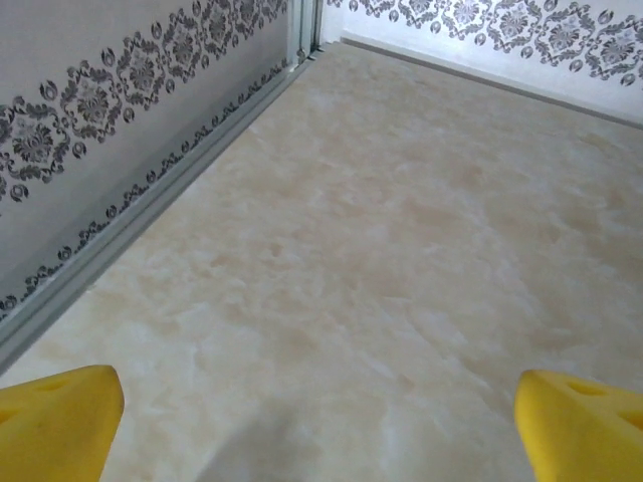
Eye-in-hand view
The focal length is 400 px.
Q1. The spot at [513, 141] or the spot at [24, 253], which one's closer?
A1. spot at [24, 253]

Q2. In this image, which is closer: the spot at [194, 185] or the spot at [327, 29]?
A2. spot at [194, 185]

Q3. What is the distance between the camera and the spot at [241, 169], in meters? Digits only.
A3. 0.40

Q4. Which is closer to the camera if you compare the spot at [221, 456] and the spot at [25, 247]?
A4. spot at [221, 456]

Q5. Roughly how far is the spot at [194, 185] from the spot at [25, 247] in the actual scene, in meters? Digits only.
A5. 0.15

